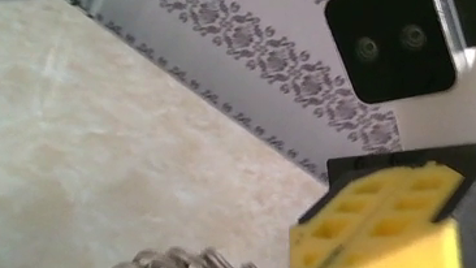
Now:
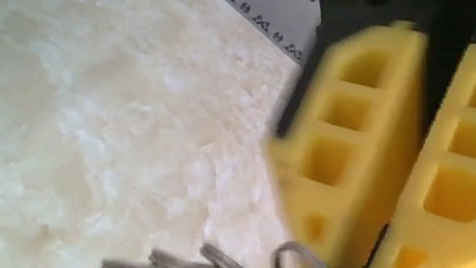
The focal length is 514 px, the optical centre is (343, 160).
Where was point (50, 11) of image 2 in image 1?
[73, 142]
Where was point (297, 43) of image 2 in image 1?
[310, 158]
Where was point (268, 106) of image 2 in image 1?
[280, 213]
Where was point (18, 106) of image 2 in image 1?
[37, 222]
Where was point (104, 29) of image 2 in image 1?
[122, 154]
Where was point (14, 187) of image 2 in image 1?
out of view
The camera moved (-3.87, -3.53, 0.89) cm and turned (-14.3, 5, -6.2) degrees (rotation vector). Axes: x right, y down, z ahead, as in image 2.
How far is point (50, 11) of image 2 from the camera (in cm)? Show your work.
In image 1: (73, 142)
Lens distortion: too large to triangulate
Estimated depth ≈ 41.9 cm
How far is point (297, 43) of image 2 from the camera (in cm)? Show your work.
In image 1: (310, 158)
Lens distortion: small
Without the rotation = (310, 158) rotated by (14.3, -5, 6.2) degrees = (270, 20)
Disparity in x = 270 - 297 = -27 px
Pixels from centre = 270 - 343 = -73 px
Depth = (focal length · move right - pixels from centre · move ahead) / disparity = (514 · (-3.87) - (-73) · 0.89) / (-27) = (-1989.18 - (-64.97)) / (-27) = -1924.21 / (-27) = 71.3 cm
